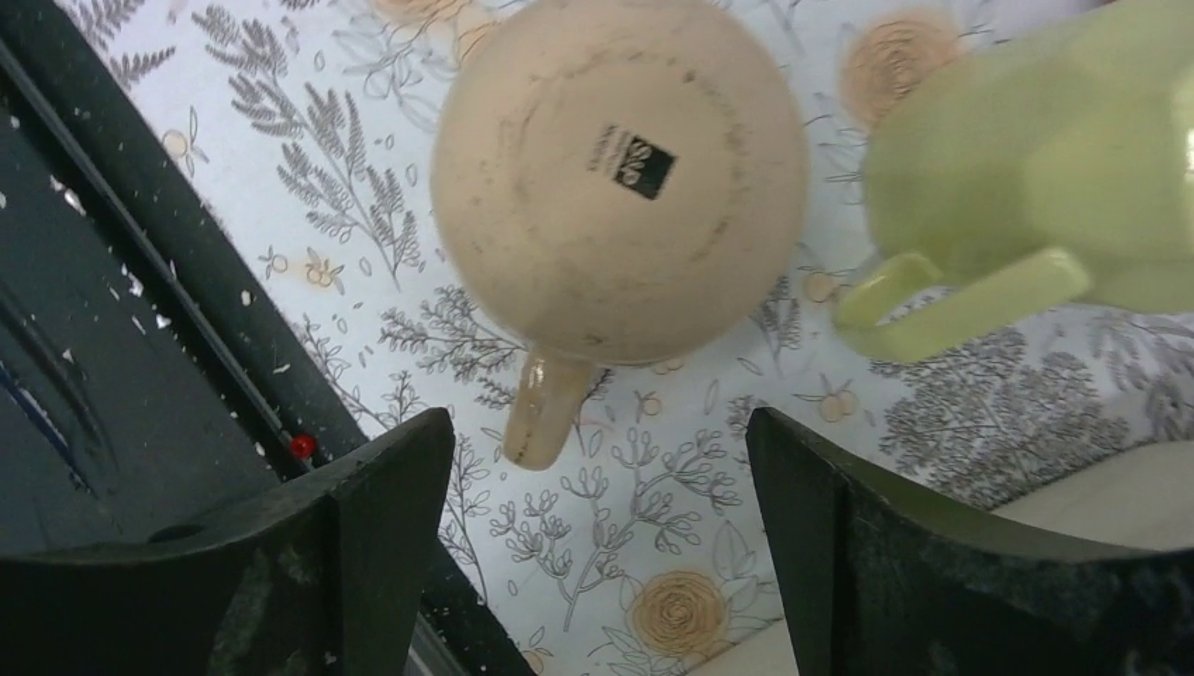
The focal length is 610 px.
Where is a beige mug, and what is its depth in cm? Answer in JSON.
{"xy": [621, 183], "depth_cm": 12.9}
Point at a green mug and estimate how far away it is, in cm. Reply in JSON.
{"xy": [1042, 183], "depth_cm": 14.0}
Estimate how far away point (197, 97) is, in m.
0.206
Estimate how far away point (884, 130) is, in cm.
20.9
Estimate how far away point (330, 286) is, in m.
0.220
